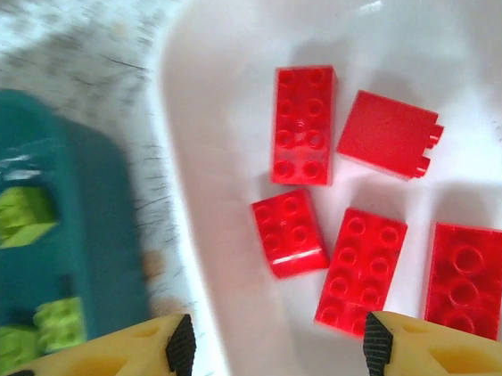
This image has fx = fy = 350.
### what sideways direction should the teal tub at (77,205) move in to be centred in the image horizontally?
right

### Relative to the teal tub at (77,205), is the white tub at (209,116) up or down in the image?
up

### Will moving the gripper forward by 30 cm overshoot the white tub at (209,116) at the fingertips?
Yes

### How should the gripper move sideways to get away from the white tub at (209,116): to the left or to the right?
right

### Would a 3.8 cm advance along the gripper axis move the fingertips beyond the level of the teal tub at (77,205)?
No

